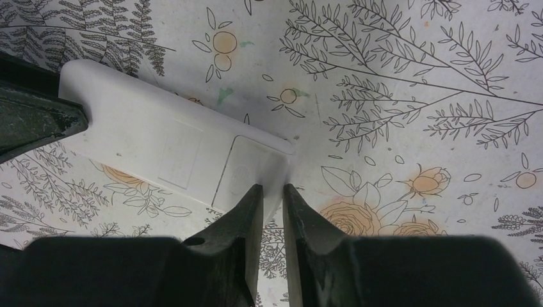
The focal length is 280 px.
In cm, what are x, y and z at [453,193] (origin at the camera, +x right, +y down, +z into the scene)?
(9.9, 2.0, 15.2)

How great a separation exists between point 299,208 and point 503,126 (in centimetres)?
11.5

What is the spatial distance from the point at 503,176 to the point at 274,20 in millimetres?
144

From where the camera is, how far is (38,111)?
128mm

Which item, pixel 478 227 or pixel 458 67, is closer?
pixel 458 67

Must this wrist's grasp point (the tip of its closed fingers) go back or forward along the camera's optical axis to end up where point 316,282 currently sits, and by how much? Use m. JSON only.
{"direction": "back", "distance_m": 0.098}

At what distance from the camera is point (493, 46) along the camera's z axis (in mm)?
125

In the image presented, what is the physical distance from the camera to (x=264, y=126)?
155 mm

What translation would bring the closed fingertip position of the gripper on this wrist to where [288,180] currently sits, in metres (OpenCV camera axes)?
(0.009, -0.004, 0.014)

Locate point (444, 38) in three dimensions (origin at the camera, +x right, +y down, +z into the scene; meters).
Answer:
(0.079, -0.055, 0.127)

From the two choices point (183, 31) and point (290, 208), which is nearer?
point (290, 208)

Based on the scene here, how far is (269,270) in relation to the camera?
0.19m

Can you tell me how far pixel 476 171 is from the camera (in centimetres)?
14.6

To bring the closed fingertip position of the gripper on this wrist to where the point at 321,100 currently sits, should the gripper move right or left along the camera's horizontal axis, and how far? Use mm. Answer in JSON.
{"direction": "right", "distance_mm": 25}

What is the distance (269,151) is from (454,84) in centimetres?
9.6

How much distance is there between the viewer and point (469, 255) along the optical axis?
0.105ft

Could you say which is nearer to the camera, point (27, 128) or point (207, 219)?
point (27, 128)

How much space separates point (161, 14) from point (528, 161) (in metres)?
0.20

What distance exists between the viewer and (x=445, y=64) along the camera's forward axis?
0.428ft

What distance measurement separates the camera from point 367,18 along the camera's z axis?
12.9 centimetres

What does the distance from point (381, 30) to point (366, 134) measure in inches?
2.02

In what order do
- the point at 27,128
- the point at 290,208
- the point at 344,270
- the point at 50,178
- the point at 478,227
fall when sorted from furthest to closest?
the point at 50,178 → the point at 478,227 → the point at 27,128 → the point at 290,208 → the point at 344,270

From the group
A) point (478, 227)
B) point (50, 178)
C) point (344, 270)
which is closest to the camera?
point (344, 270)

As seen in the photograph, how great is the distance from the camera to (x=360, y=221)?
0.17 metres

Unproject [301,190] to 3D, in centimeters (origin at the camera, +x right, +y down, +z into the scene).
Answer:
(1.6, 2.0, 16.6)

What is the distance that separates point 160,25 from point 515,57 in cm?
17.3

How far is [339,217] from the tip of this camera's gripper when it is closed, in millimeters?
49
